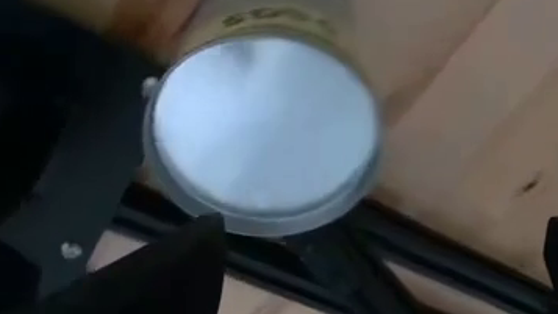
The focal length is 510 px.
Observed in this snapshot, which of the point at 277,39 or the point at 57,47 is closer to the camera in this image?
the point at 277,39

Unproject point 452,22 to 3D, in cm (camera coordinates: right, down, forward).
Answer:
(8.0, -6.2, 22.6)

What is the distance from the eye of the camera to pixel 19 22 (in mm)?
217

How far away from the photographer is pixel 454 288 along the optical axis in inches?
12.69

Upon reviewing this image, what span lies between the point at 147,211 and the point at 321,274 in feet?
0.349

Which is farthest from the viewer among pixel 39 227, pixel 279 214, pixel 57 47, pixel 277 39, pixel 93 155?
pixel 39 227

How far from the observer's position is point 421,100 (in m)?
0.251

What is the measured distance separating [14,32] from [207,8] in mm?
88

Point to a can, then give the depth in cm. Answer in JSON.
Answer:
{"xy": [264, 133], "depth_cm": 15.1}

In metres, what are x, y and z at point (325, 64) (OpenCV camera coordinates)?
(0.013, -0.025, 0.138)

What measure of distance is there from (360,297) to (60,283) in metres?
0.178

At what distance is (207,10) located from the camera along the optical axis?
0.182 meters

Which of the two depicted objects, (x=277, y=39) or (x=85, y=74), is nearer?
(x=277, y=39)

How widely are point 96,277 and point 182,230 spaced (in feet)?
0.067

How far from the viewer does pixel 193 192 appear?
0.164 m

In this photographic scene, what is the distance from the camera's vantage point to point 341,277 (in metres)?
0.232

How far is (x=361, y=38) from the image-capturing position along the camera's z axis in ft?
0.763

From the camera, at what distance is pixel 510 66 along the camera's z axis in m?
0.238
